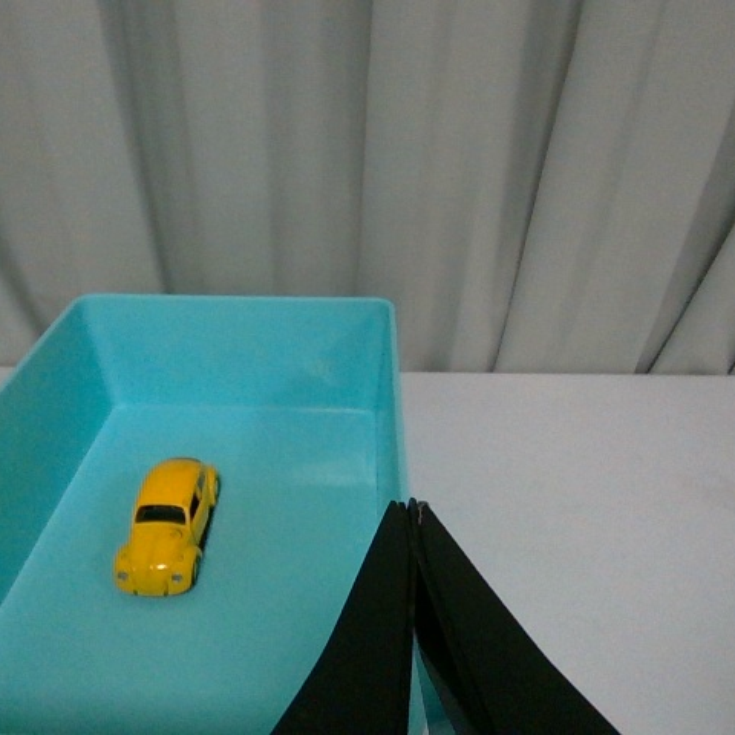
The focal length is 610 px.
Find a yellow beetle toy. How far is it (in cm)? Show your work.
Location: (167, 525)
Endpoints: (149, 596), (183, 458)
Size in the image = sqrt((183 - 149)^2 + (596 - 458)^2) = 142 px
True size: about 8.8 cm
Distance from the camera = focal length * true size / size in the image = 610 * 8.8 / 142 = 37.8 cm
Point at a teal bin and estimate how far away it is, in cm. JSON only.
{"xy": [235, 303], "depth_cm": 45.7}
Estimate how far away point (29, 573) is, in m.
0.371
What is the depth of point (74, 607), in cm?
35.3
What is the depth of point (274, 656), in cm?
33.1
